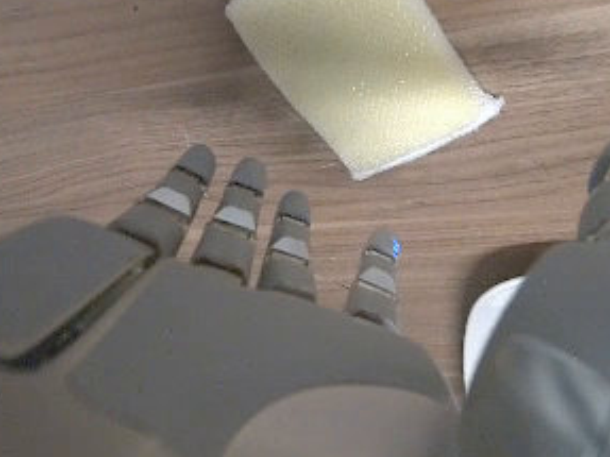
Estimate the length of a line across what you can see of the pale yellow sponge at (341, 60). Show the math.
Physical size: about 7.2 cm
Opposite edges: (286, 97), (426, 4)
Size in the image = sqrt((426 - 286)^2 + (97 - 4)^2) = 168 px
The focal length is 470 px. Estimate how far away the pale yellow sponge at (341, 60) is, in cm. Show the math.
Distance = focal length * physical size / size in the image = 470 * 7.2 / 168 = 20.1 cm
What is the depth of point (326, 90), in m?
0.214
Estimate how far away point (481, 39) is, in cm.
19.9
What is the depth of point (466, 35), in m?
0.199
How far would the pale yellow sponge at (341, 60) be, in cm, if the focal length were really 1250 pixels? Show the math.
Distance = focal length * physical size / size in the image = 1250 * 7.2 / 168 = 53.6 cm
